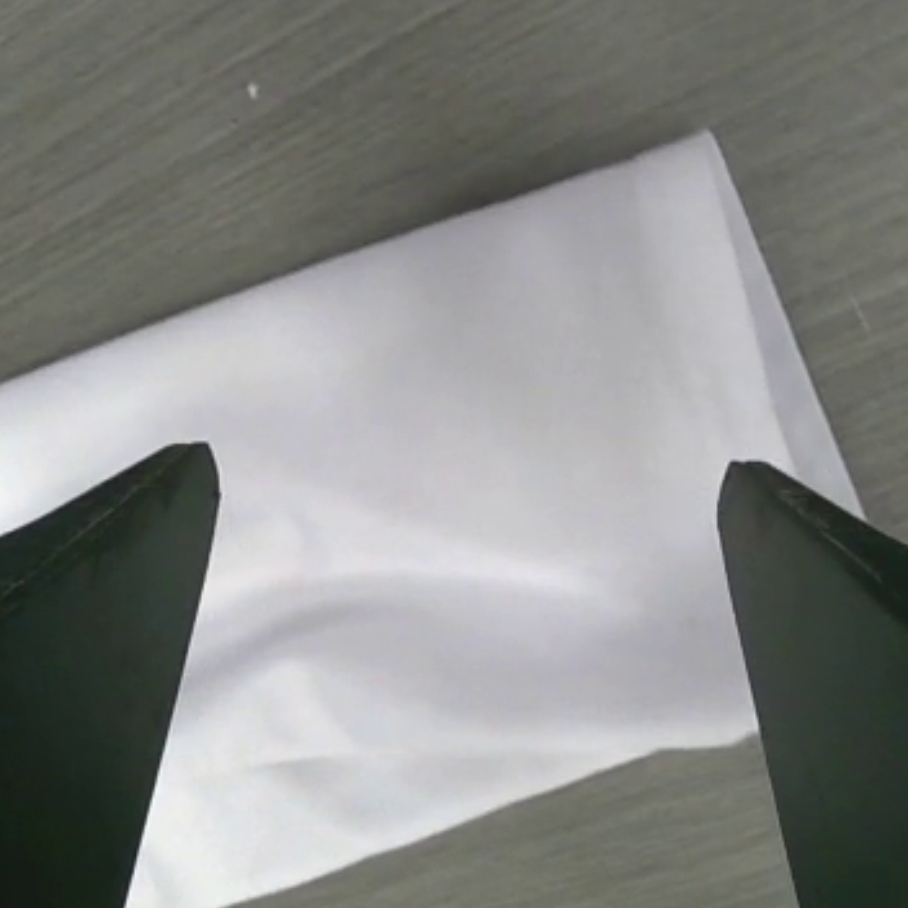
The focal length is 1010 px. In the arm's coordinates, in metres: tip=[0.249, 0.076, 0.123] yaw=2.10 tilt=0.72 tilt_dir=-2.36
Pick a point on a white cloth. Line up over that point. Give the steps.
White cloth: pixel (473, 424)
Where the gripper would land: (565, 361)
Offset right in the image ≈ -0.023 m
Offset up in the image ≈ -0.018 m
Image right, in the arm's axes = (cos(yaw), sin(yaw)) = (cos(2.10), sin(2.10)) = (-0.505, 0.863)
Image up, in the arm's axes = (-sin(yaw), cos(yaw)) = (-0.863, -0.505)
Move = offset right · image right + offset up · image up = -0.023 · (-0.505, 0.863) + (-0.018) · (-0.863, -0.505) = (0.027, -0.011) m
Target = tip + move = (0.249, 0.076) + (0.027, -0.011) = (0.276, 0.065) m
Length of the move = √(0.027² + (-0.011)²) = 0.029 m
Lined up before the move (within 0.02 m)? 0.029 ≥ 0.02, so no
